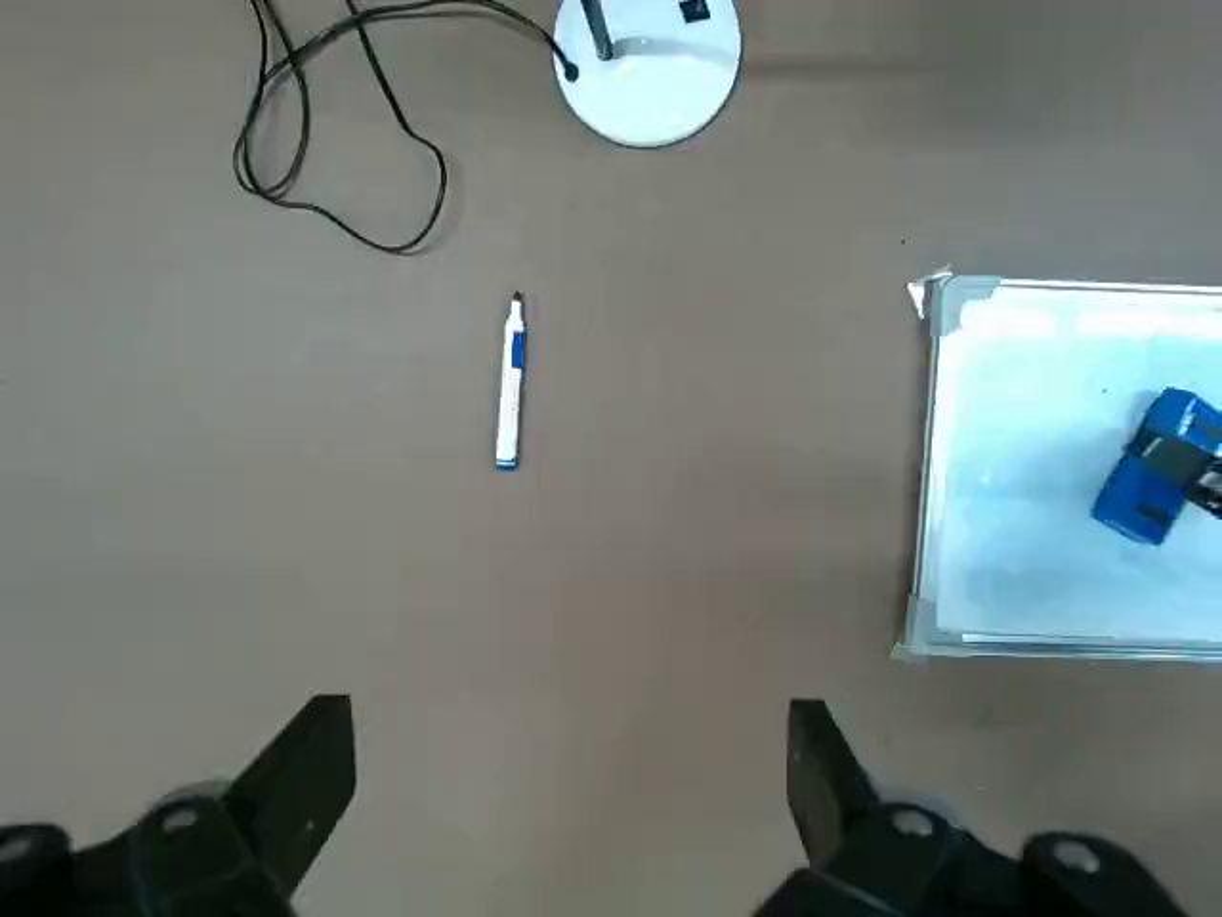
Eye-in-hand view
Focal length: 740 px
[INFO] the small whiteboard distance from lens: 57.1cm.
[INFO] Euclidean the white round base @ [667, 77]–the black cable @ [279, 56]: 29.3cm.
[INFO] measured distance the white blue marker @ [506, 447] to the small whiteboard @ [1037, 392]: 41.4cm.
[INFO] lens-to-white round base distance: 54.6cm.
